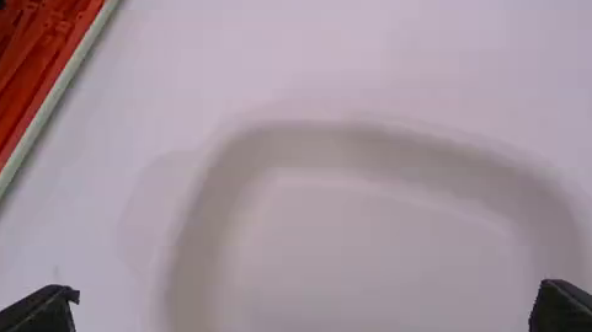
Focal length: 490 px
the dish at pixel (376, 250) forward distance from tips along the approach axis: 13 cm
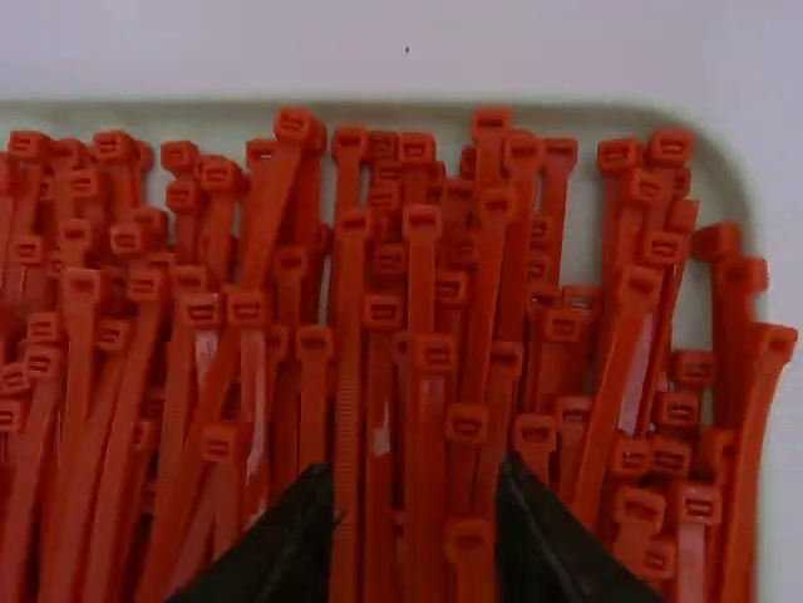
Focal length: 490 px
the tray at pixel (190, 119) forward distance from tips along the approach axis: 8 cm
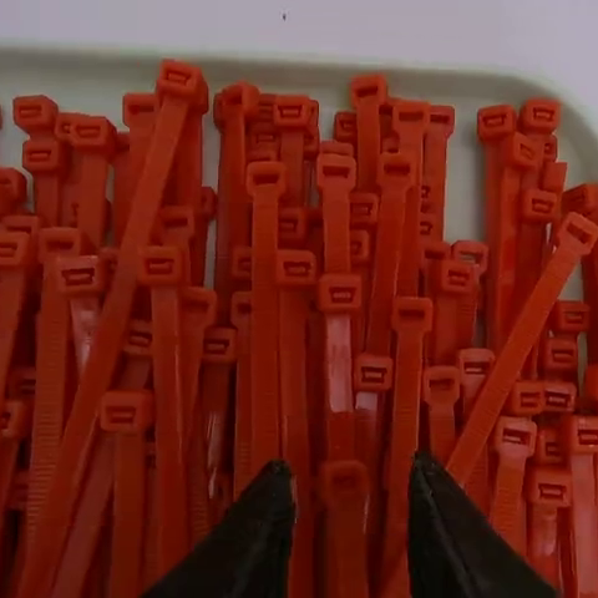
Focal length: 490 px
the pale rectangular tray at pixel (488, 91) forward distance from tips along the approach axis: 8 cm
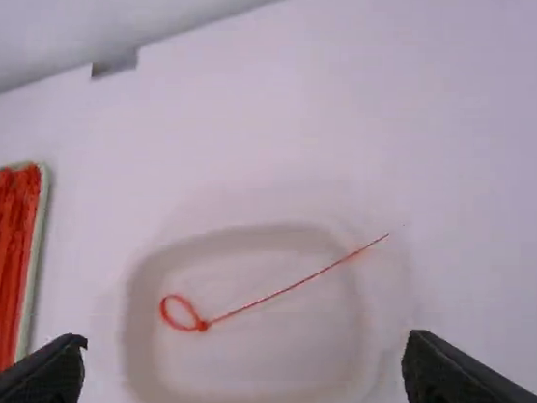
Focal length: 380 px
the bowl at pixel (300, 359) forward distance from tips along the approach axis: 14 cm
